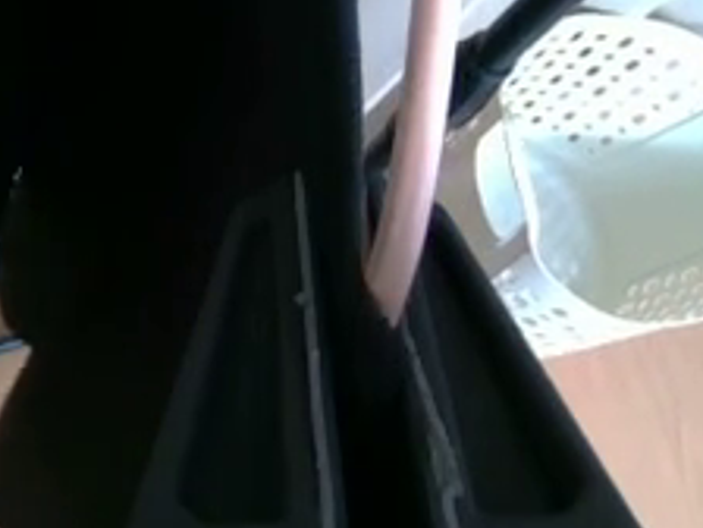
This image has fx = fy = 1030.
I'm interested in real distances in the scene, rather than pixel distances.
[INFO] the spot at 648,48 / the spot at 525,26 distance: 3 ft
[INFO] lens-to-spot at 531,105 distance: 5 ft
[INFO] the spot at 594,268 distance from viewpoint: 5 ft
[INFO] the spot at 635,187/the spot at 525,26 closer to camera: the spot at 525,26
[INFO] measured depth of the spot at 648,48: 4 ft
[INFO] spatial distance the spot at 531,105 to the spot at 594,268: 1 ft
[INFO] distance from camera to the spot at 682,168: 5 ft
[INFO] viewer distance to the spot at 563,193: 5 ft
